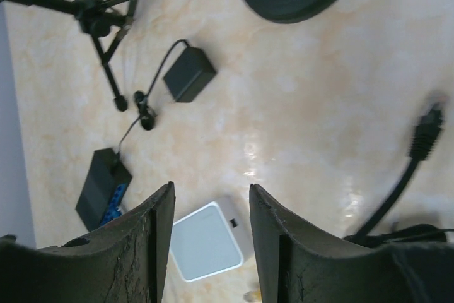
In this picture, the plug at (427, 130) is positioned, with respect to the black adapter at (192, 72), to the right.
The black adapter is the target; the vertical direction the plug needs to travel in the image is up.
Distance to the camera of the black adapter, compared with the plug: farther.
